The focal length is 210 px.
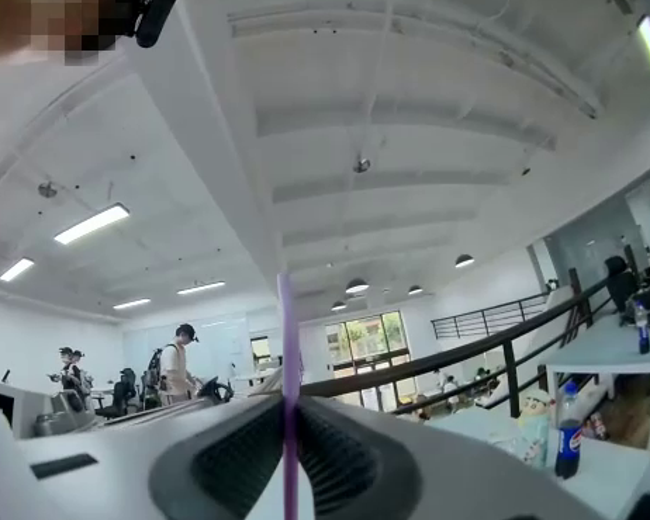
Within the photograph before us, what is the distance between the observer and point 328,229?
452.6 centimetres

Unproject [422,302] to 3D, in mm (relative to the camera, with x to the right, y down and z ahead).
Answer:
(3134, 1289, 6436)

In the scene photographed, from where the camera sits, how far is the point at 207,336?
4406 mm

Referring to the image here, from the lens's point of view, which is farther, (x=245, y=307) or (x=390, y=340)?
(x=390, y=340)

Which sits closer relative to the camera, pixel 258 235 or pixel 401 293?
pixel 258 235

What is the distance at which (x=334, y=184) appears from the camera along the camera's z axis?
3384mm

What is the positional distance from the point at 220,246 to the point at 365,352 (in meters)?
4.749

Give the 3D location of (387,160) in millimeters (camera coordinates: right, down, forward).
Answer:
(969, -1532, 3175)

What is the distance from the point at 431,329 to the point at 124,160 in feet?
25.641

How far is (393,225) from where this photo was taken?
4.699 m

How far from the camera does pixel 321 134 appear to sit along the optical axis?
2472 mm

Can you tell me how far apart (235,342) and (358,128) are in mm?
4791

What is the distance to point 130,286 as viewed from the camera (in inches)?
155.39

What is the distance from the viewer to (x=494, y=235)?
465.1cm

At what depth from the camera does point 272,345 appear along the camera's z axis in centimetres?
491.4

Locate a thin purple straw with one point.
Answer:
(289, 471)

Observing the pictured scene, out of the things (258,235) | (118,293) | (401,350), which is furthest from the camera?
(401,350)

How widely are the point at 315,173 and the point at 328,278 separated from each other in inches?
136.00
